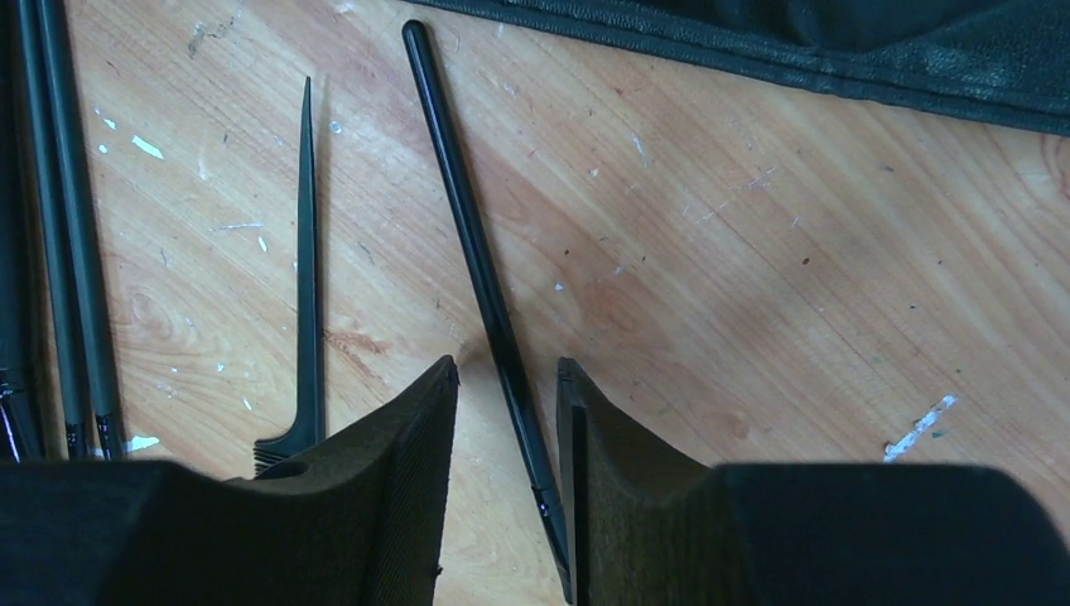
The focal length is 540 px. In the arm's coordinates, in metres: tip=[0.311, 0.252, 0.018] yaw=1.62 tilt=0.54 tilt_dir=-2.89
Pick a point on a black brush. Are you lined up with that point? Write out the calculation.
Black brush: pixel (468, 241)
Going straight down, the gripper lands at: (509, 368)
Gap right in the image ≈ -0.010 m
Gap up in the image ≈ 0.037 m
Image right, in the arm's axes = (cos(yaw), sin(yaw)) = (cos(1.62), sin(1.62)) = (-0.049, 0.999)
Image up, in the arm's axes = (-sin(yaw), cos(yaw)) = (-0.999, -0.049)
Move = gap right × image right + gap up × image up = -0.010 × (-0.049, 0.999) + 0.037 × (-0.999, -0.049) = (-0.036, -0.012) m
Target = tip + move = (0.311, 0.252) + (-0.036, -0.012) = (0.275, 0.240) m
Distance to move = √((-0.036)² + (-0.012)²) = 0.038 m
Lined up (within 0.02 m)? 0.038 ≥ 0.02, so no
